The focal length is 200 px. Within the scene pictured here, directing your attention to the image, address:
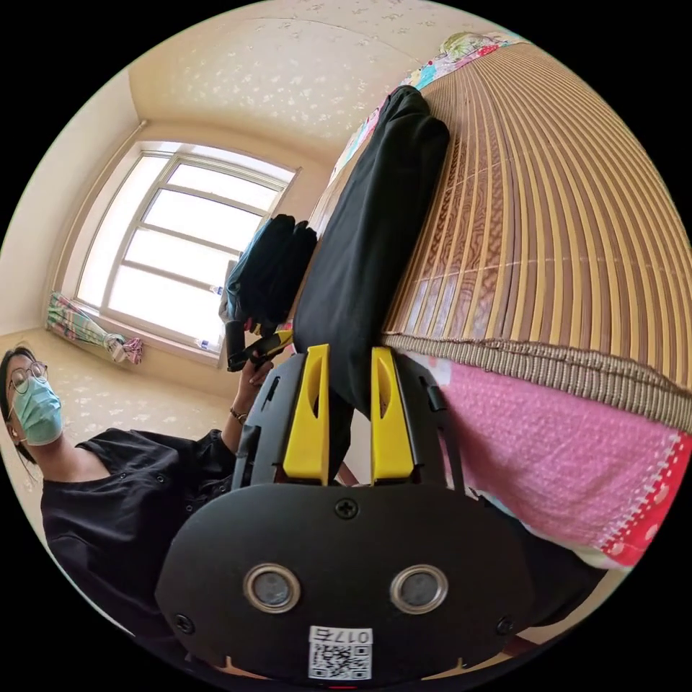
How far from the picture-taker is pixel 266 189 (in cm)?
156.8

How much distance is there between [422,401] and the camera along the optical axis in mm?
82

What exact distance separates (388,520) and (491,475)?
74 millimetres

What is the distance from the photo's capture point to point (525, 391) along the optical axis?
6.1 cm

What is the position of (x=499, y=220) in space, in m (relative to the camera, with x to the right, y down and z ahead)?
(0.091, -0.080, 0.085)

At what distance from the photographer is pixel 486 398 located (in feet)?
0.261

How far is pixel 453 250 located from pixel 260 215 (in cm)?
213.2

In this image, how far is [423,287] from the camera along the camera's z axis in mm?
139

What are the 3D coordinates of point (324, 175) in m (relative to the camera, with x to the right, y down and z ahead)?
(-0.222, -1.741, 1.522)

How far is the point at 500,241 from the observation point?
0.084 meters

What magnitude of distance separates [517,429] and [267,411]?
10.6 cm

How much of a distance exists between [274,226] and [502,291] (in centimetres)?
71.0

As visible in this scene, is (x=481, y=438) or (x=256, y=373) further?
(x=256, y=373)

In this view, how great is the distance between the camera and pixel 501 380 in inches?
2.87

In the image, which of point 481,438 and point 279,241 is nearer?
point 481,438

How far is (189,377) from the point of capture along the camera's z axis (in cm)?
138.5

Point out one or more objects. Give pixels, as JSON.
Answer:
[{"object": "mat", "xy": [548, 238]}, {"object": "person", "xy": [108, 490]}, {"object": "window", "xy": [180, 252]}]

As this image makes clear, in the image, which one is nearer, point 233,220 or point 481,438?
point 481,438
